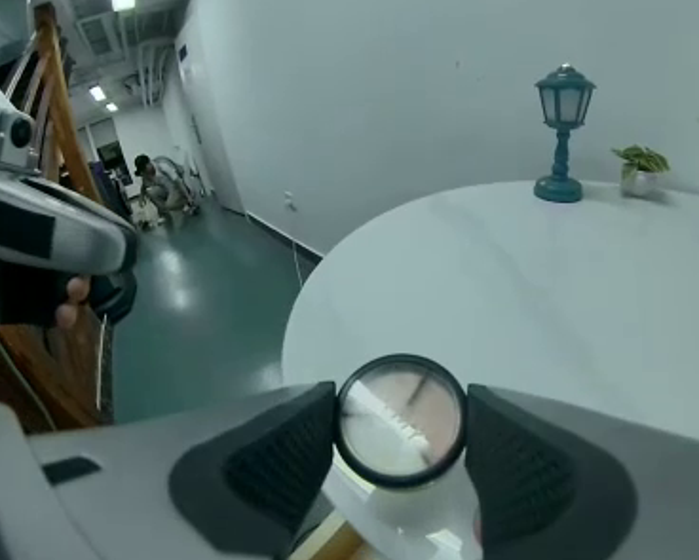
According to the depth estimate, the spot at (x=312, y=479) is 10 cm from the camera.
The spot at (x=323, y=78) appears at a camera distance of 95 cm.
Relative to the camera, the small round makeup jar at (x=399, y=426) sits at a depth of 11 cm.
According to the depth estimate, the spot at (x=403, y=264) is 29 cm from the camera.
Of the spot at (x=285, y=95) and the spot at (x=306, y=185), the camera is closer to the spot at (x=285, y=95).
